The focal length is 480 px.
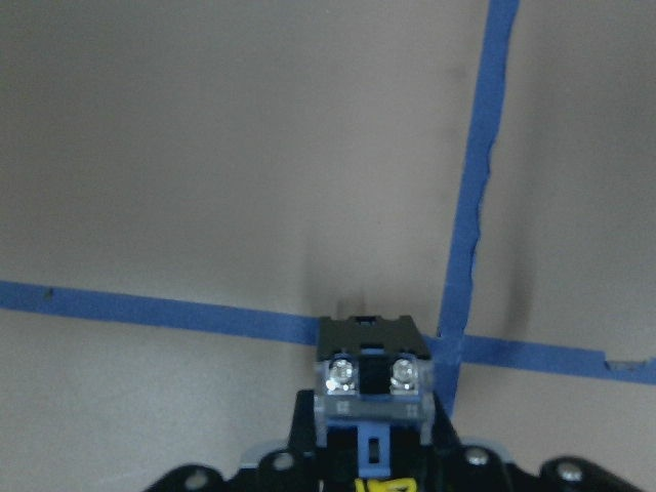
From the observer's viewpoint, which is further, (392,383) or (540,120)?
(540,120)

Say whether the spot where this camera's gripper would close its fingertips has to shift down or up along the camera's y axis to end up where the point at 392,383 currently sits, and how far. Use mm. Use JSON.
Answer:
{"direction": "up", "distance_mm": 21}

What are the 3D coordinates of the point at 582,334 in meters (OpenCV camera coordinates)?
(0.087, 0.030, 0.162)

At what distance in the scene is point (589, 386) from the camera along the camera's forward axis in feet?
0.54

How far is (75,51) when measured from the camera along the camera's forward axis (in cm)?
15.6

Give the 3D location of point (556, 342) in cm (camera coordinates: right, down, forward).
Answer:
(7.8, 3.3, 16.3)

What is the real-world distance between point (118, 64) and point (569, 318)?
0.569 ft

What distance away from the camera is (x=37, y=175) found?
159mm

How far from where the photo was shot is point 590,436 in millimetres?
165

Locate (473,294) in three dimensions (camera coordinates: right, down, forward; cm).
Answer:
(4.9, 1.6, 16.1)

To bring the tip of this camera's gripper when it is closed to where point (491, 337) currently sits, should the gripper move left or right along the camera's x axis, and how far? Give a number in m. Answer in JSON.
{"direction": "right", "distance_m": 0.043}

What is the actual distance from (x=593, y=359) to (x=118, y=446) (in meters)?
0.17

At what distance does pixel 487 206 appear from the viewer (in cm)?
15.9

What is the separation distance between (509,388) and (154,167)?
0.467 feet

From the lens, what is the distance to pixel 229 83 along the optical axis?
0.512 feet

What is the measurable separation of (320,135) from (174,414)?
0.355 ft

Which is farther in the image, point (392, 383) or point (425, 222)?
point (425, 222)

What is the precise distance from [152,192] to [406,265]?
8.9 centimetres

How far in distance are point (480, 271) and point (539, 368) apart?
0.131ft

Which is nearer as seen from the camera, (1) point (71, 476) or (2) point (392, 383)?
(2) point (392, 383)

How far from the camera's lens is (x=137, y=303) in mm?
163

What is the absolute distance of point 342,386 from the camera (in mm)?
128

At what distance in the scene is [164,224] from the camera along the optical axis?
6.31 inches

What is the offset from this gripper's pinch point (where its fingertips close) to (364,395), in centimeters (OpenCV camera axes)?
(-0.3, -1.8, -3.3)

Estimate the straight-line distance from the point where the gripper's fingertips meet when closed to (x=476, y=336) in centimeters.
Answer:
4.7
